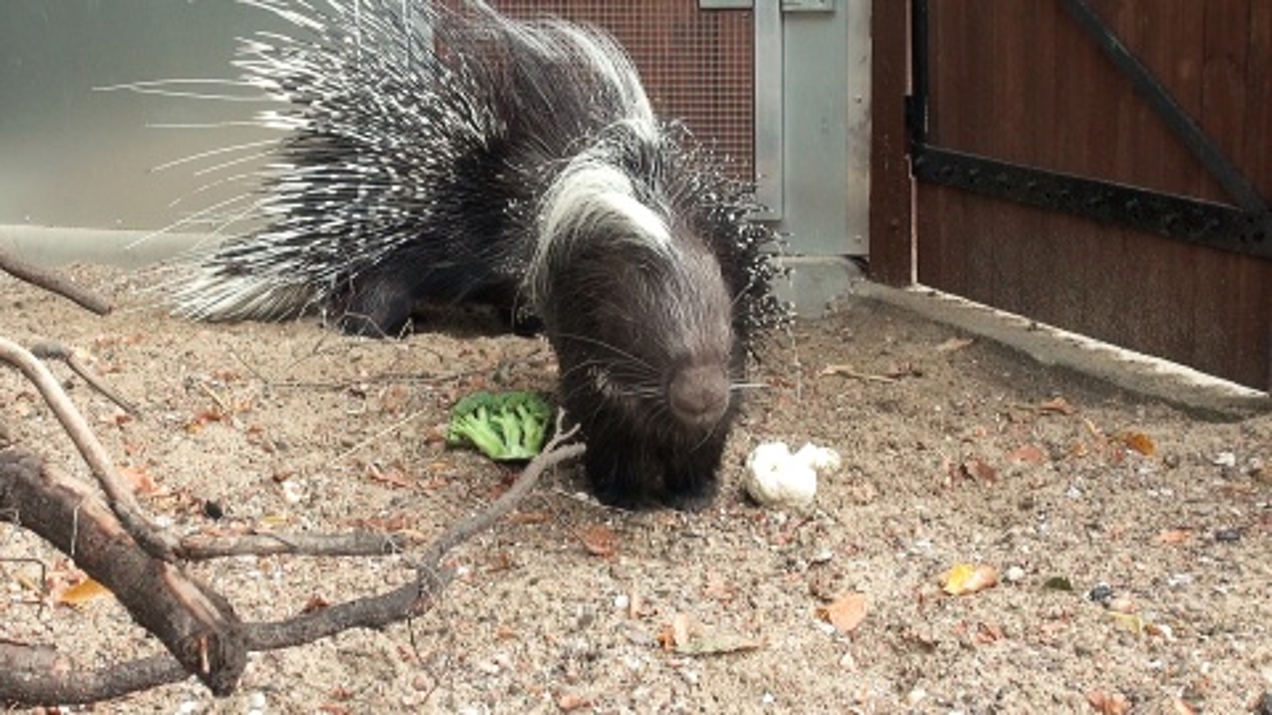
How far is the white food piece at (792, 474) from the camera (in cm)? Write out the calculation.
Endpoints: (744, 466), (840, 466)
Actual size ≈ 18.8 cm
Size in pixels = 840 − 744 = 96 px
Focal length ≈ 1750 px
Distance = focal length × actual size / size in pixels = 1750 × 18.8 / 96 = 342.7 cm
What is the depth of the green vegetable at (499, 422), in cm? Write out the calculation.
Endpoints: (447, 425), (551, 425)
Actual size ≈ 22.2 cm
Size in pixels = 551 − 447 = 104 px
Distance = focal length × actual size / size in pixels = 1750 × 22.2 / 104 = 373.6 cm
